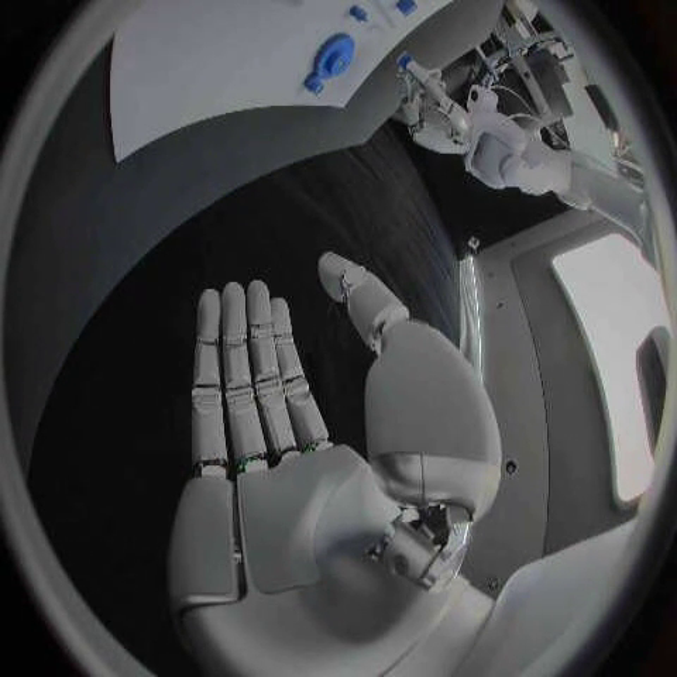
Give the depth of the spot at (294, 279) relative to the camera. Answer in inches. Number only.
26.9
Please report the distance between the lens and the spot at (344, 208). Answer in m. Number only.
1.027
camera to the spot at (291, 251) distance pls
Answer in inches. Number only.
27.5
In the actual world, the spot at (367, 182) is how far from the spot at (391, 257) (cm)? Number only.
53.1
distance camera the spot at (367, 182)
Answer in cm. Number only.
131.1
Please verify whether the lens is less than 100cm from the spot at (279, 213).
yes
